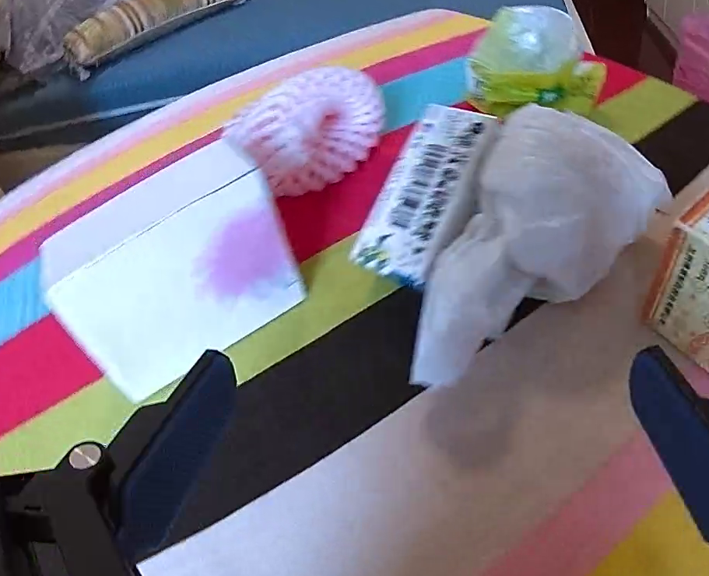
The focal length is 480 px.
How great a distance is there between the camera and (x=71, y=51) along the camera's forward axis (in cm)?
110.0

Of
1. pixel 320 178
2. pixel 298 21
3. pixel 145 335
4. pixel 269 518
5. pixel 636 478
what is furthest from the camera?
pixel 298 21

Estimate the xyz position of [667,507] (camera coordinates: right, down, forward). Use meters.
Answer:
(0.091, 0.073, 0.114)

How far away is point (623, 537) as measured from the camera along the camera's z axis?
0.370 ft

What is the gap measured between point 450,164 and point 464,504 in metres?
0.119

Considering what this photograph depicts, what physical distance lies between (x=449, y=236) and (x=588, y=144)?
5.9cm

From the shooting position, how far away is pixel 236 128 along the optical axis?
0.726ft

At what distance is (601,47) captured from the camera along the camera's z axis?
6.601ft

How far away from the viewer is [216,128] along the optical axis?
1.098ft

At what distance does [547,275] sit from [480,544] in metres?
0.086

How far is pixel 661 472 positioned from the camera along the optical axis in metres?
0.122

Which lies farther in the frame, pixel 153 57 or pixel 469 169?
pixel 153 57

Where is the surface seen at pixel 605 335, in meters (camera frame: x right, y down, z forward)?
(0.092, 0.020, 0.161)

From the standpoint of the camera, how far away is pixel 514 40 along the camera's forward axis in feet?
0.741

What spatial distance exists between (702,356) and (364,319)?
0.130 m

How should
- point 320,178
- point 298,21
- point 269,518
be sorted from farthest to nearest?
1. point 298,21
2. point 320,178
3. point 269,518

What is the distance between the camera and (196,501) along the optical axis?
0.497 feet

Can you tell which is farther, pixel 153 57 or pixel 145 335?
pixel 153 57

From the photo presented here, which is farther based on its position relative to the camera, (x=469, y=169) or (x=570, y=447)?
(x=469, y=169)

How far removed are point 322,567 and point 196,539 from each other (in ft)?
0.148

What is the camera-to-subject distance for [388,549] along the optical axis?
130 millimetres

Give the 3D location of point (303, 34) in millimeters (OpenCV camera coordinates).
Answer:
(-118, -505, 875)

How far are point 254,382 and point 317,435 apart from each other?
3.5 centimetres
